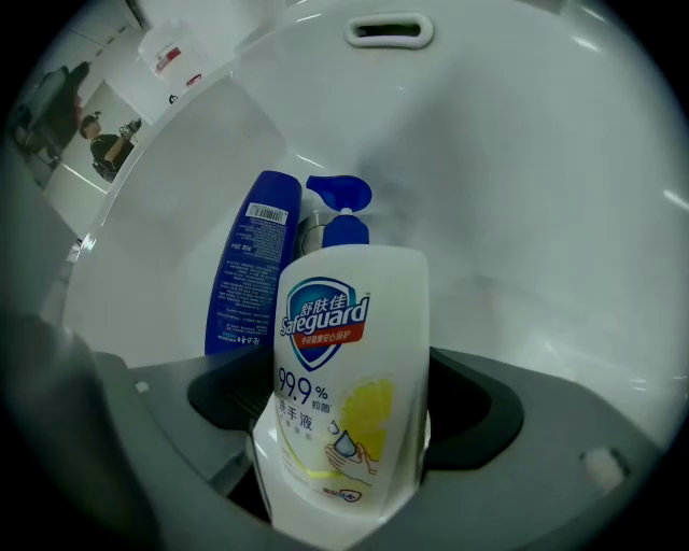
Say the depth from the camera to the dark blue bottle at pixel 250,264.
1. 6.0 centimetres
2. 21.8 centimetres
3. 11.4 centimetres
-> 3
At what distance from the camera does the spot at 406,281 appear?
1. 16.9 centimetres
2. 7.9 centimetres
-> 2
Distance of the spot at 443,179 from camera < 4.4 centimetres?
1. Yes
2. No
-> 2
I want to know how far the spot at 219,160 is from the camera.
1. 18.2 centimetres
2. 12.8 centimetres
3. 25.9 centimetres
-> 1
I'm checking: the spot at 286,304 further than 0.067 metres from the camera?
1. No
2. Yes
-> 2
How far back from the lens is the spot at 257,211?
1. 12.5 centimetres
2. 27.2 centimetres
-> 1
